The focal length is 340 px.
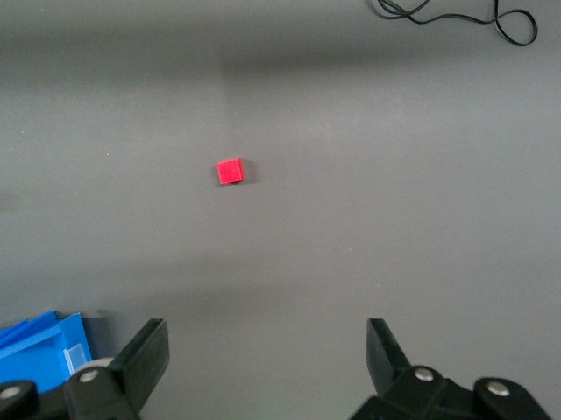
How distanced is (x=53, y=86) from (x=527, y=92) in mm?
799

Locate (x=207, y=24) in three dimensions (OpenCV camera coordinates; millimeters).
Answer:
(-123, -307, 550)

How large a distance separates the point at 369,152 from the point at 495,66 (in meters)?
0.252

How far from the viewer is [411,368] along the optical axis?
4.24 inches

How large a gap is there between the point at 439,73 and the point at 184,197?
0.482 m

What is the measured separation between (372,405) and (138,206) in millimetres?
587

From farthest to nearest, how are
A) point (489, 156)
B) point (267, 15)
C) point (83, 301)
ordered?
point (83, 301), point (489, 156), point (267, 15)

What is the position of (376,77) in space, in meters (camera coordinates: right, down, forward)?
(0.156, -0.224, 0.564)

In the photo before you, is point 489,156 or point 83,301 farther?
point 83,301

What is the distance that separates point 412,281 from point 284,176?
304mm

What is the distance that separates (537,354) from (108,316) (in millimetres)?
821

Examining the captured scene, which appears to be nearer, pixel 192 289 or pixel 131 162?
pixel 131 162

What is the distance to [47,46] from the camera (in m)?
0.555

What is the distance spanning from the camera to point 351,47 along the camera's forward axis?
55.6 centimetres

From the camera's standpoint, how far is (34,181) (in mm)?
591

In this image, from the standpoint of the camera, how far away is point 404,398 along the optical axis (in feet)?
0.299

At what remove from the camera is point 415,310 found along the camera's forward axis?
630mm

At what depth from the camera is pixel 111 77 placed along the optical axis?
563mm

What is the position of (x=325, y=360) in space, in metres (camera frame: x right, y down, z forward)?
(0.082, 0.285, 0.646)

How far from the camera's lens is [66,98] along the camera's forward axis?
568mm

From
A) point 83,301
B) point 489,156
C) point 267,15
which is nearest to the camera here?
point 267,15

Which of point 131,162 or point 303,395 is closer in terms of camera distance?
point 131,162

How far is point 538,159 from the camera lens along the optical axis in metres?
0.586
